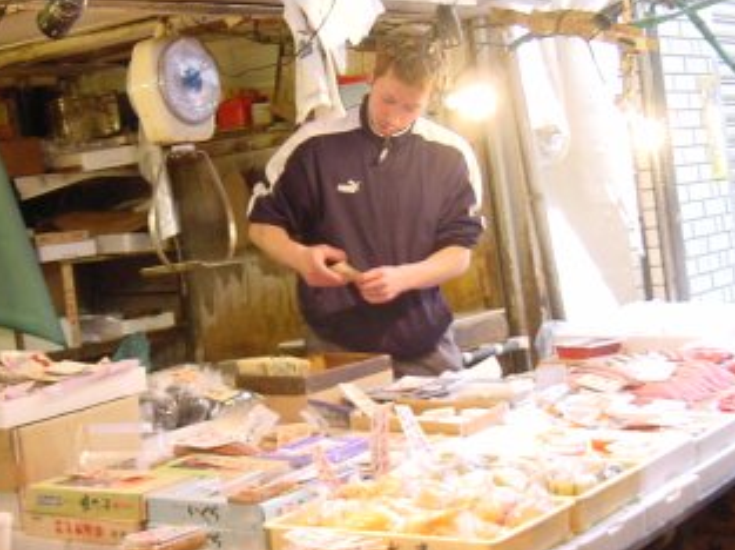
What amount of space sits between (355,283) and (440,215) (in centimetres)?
59

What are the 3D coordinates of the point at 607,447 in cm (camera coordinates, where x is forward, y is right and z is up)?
(465, 81, -58)

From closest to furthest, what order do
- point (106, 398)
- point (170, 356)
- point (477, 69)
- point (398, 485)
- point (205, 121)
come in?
point (398, 485), point (106, 398), point (205, 121), point (477, 69), point (170, 356)

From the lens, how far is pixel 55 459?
4.82 metres

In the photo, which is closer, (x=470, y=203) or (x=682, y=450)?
(x=682, y=450)

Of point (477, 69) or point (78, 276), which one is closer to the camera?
point (477, 69)

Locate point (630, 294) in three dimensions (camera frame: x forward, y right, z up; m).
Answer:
(8.59, 1.63, -0.12)

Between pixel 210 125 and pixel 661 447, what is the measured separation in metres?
2.71

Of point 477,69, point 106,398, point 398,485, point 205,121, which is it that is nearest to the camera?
point 398,485

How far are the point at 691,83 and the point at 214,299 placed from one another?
12.0ft

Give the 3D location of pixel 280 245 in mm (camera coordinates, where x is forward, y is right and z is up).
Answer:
(6301, -386, 129)

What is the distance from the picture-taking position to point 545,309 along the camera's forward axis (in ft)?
26.7

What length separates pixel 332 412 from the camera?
5333 mm

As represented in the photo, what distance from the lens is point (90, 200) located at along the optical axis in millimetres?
8927

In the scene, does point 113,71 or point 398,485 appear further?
point 113,71

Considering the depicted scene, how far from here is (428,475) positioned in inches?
168

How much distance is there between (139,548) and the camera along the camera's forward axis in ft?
13.1

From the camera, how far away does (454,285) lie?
8309mm

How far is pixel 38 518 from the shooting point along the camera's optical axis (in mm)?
4451

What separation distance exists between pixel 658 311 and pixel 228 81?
3490mm

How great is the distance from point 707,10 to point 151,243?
445 centimetres

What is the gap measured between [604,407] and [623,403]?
164 millimetres

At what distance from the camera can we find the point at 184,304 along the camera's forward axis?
9.35 m
